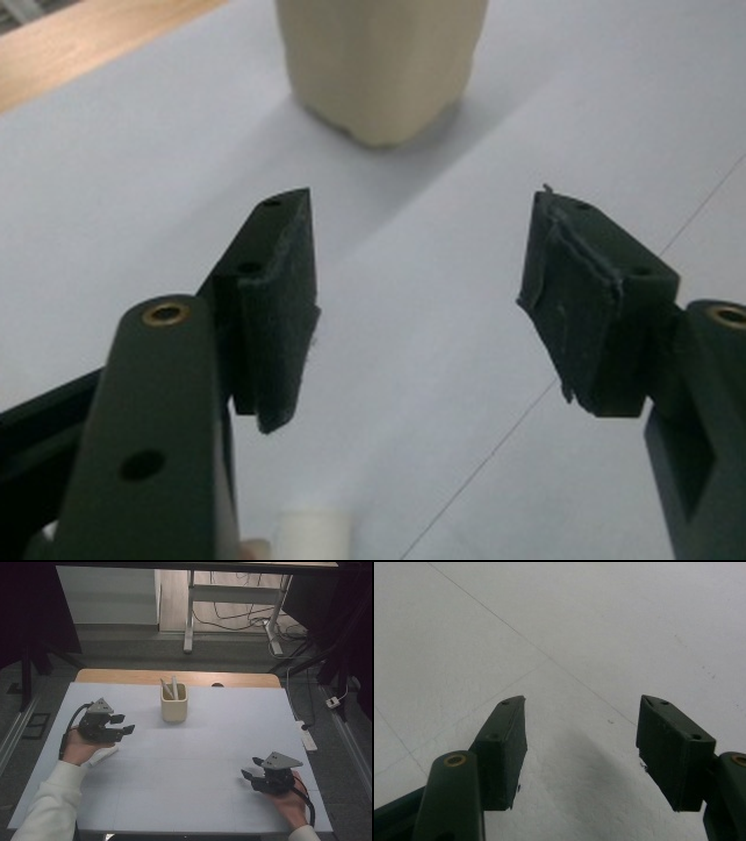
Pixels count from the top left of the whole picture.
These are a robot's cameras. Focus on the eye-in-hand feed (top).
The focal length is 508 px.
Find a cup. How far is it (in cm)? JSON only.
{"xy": [387, 59], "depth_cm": 21.3}
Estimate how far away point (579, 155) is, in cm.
27.1
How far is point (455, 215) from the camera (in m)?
0.248
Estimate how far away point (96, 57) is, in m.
0.326
